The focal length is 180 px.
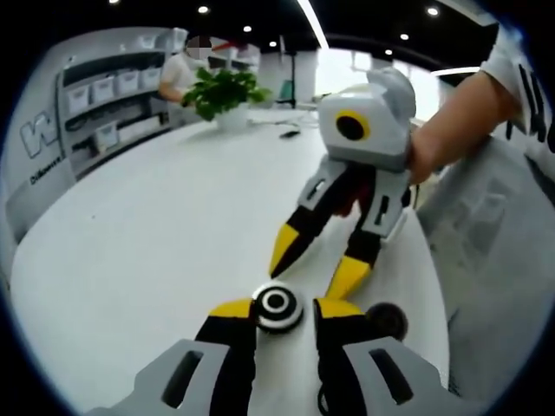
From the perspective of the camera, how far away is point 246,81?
23.30 inches

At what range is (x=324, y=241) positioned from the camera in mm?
205

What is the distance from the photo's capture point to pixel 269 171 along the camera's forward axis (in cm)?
36.0

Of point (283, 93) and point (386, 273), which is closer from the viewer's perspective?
point (386, 273)

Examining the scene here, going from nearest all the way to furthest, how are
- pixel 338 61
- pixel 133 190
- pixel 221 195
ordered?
1. pixel 221 195
2. pixel 133 190
3. pixel 338 61

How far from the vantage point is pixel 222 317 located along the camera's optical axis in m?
0.088

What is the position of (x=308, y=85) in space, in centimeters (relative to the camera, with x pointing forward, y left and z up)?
(391.1, -67.2, 329.9)

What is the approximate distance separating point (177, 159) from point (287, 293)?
0.494 m

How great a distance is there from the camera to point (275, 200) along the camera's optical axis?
0.271 meters

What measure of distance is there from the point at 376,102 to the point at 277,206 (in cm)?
19.0

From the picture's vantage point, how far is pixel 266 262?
7.11 inches

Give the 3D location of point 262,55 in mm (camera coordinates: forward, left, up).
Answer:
(3493, 520, 4135)

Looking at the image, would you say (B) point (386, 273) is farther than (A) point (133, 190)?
No

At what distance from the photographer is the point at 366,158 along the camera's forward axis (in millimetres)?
137

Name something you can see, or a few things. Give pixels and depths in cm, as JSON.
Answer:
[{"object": "wheel", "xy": [277, 308], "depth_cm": 12.1}]

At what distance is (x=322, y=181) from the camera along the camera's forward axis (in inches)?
6.75

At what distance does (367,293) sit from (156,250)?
0.779ft

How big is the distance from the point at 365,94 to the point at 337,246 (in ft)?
0.508
